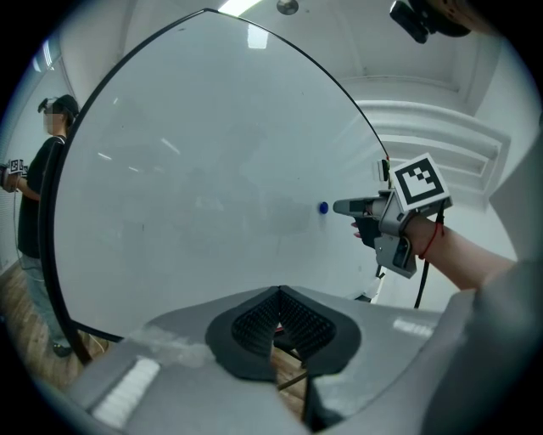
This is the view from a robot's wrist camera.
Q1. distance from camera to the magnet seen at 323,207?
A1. Approx. 301 mm

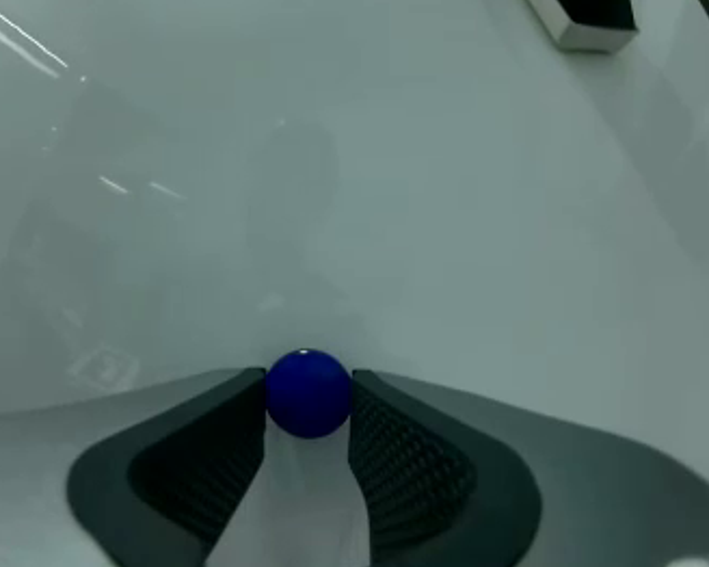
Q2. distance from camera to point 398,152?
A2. Approx. 130 mm

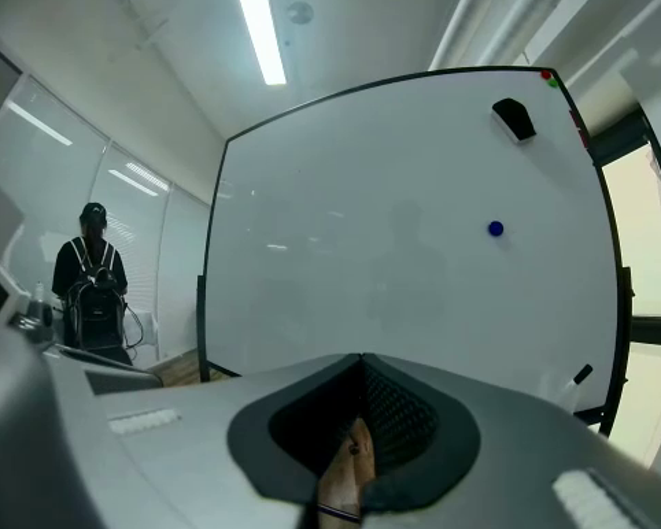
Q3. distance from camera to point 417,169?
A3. Approx. 416 mm

